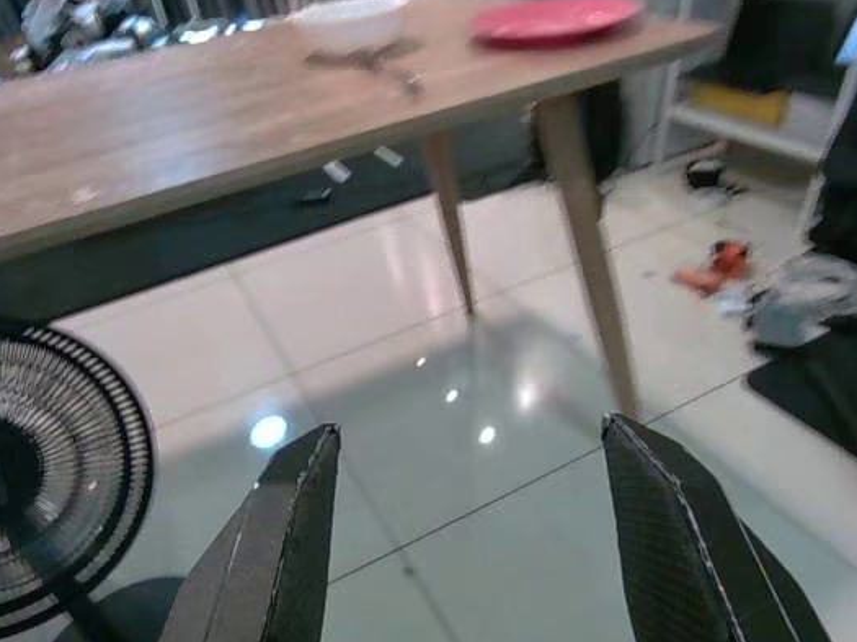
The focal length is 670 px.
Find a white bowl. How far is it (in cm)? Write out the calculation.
Location: (338, 26)
Opposite edges: (302, 33), (403, 16)
Apparent span = sqrt((403 - 302)**2 + (33 - 16)**2) = 102 px
True span ~ 11.7 cm
Distance from the camera = focal length * true span / apparent span = 670 * 11.7 / 102 = 76.9 cm
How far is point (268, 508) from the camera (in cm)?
8.4
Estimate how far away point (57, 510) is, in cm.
65.3
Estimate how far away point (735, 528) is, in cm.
7.6
